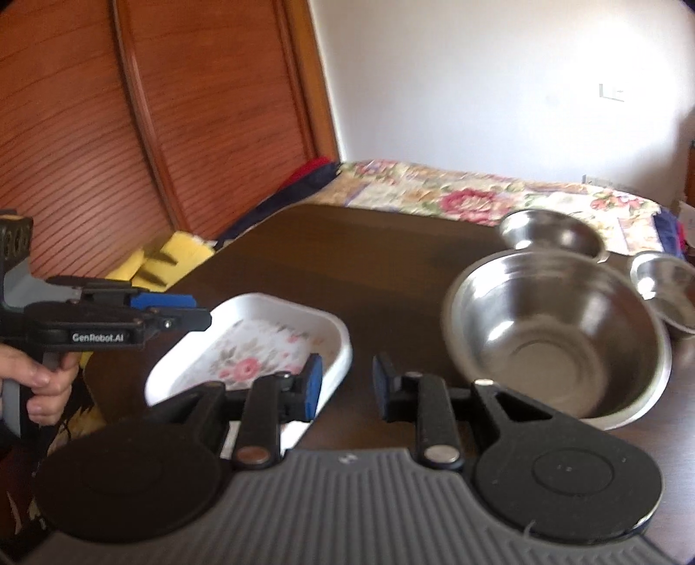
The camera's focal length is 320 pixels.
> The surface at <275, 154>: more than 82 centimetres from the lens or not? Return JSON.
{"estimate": true}
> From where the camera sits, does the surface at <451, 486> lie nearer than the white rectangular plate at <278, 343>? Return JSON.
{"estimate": true}
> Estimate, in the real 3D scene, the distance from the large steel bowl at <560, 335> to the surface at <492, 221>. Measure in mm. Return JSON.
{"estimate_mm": 787}
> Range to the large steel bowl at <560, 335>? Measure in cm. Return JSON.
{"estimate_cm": 23.6}
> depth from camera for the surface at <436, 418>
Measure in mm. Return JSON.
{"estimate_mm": 69}
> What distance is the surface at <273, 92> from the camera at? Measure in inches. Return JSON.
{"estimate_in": 42.3}
